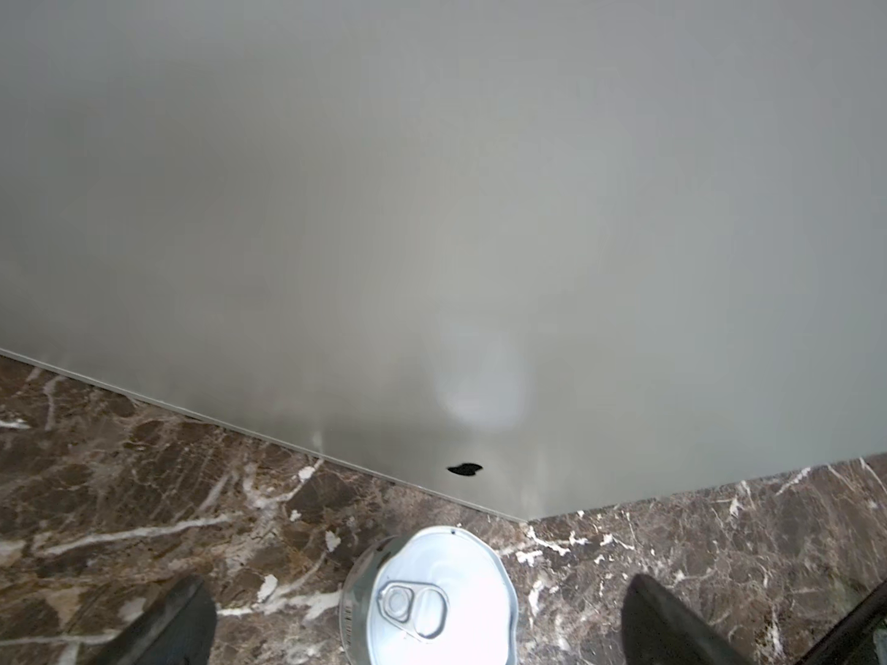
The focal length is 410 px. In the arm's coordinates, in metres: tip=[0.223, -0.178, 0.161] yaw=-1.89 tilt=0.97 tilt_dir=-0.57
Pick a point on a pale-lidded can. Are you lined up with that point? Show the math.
Pale-lidded can: pixel (430, 601)
Where the gripper would land if lowered straight down: (313, 597)
Error right in the image ≈ 0.044 m
Error up in the image ≈ -0.001 m
Image right, in the arm's axes = (cos(yaw), sin(yaw)) = (cos(-1.89), sin(-1.89)) = (-0.314, -0.949)
Image up, in the arm's axes = (-sin(yaw), cos(yaw)) = (0.949, -0.314)
Move = error right · image right + error up · image up = 0.044 · (-0.314, -0.949) + (-0.001) · (0.949, -0.314) = (-0.015, -0.041) m
New position = tip + move = (0.223, -0.178) + (-0.015, -0.041) = (0.208, -0.219) m
Distance to move = √((-0.015)² + (-0.041)²) = 0.044 m
Lined up (within 0.02 m)? 0.044 ≥ 0.02, so no
